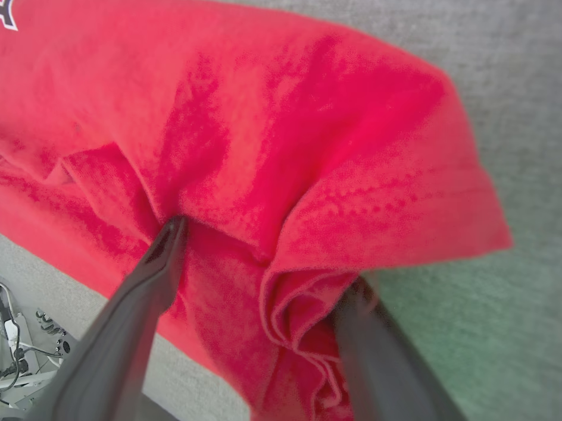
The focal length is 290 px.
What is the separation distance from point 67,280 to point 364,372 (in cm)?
18.2

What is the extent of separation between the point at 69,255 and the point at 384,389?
0.157m

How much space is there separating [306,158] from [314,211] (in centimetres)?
1.7

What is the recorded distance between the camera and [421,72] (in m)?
0.070

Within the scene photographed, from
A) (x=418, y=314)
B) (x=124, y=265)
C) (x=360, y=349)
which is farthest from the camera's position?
(x=124, y=265)

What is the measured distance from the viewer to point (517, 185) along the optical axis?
0.249ft

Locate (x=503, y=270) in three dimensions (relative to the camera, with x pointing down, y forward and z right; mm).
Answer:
(15, 80, 56)

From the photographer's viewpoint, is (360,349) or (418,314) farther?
(418,314)

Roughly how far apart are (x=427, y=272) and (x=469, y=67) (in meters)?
0.053

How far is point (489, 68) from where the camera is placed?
7.3 centimetres

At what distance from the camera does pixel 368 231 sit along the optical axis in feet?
0.239

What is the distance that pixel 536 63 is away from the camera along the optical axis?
70 millimetres

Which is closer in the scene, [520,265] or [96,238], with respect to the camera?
[520,265]

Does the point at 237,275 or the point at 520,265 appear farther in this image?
the point at 237,275

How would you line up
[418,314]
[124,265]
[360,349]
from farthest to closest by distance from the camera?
1. [124,265]
2. [418,314]
3. [360,349]

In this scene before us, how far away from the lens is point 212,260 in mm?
102

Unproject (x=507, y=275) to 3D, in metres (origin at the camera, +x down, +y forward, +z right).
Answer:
(0.017, 0.080, 0.057)

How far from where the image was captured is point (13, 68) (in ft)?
0.433

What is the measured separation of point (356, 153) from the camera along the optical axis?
0.254 feet

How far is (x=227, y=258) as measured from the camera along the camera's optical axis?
101mm

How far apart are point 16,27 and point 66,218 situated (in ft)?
0.330

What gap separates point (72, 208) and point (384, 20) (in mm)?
155

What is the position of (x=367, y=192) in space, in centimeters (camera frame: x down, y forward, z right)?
(-0.4, 7.3, 2.0)
